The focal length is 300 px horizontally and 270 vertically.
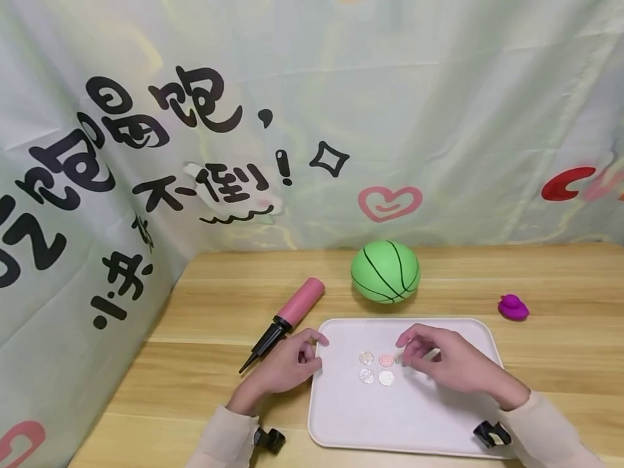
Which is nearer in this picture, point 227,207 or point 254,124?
point 254,124

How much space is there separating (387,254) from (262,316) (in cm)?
29.9

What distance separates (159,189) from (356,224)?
1.355ft

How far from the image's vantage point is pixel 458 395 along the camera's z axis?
448 mm

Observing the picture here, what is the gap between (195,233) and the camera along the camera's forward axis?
29.69 inches

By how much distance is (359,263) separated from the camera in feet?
1.864

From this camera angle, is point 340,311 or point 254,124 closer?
point 254,124

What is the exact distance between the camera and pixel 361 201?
1.942 ft

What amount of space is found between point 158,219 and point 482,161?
0.648 meters

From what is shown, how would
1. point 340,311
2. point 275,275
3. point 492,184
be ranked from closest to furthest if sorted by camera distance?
point 492,184
point 340,311
point 275,275

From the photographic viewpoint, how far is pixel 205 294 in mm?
714

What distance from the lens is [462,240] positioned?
0.659 meters

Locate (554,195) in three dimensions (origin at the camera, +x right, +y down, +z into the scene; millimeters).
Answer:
(441, -78, 531)

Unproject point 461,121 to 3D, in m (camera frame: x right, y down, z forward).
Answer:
(0.222, -0.186, 0.442)

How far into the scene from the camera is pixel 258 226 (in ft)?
2.324

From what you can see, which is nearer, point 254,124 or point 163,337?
point 254,124

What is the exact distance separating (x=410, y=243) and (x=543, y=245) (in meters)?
0.282

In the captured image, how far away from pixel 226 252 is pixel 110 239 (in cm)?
30.5

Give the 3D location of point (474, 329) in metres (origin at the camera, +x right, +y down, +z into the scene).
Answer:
(0.284, 0.185, 0.517)

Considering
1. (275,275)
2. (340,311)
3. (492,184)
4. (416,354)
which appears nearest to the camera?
(416,354)

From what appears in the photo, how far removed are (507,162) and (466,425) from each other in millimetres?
448

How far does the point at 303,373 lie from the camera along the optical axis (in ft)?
1.596

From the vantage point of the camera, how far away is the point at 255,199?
2.074ft
